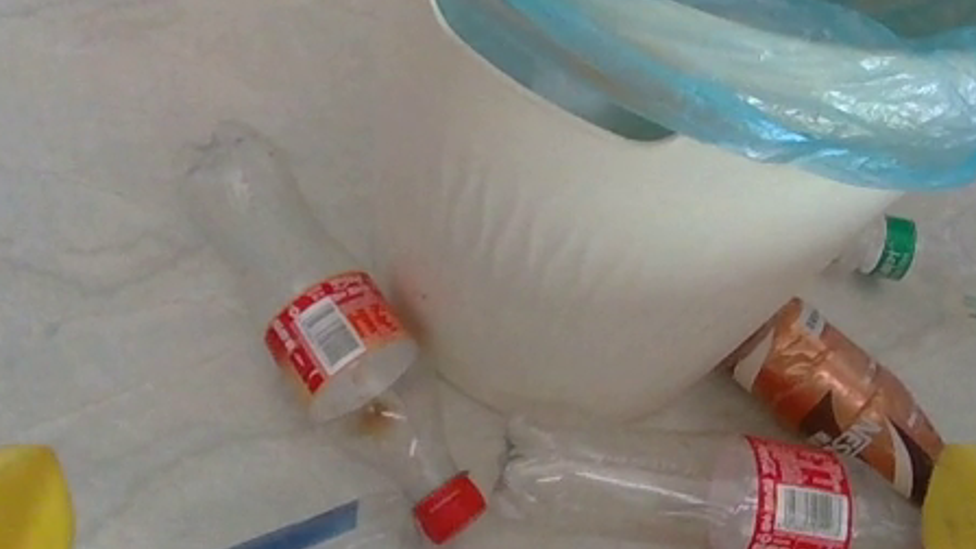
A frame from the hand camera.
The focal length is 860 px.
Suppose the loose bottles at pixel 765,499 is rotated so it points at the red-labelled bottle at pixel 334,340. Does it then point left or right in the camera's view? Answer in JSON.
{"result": "left"}
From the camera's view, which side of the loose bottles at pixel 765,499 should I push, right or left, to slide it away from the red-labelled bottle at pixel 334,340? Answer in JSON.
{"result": "left"}
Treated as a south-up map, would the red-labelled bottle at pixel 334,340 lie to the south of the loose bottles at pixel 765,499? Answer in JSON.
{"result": "yes"}
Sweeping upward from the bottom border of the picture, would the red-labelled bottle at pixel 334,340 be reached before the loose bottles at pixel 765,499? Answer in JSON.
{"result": "no"}
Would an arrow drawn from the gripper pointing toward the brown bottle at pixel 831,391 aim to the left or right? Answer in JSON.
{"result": "right"}
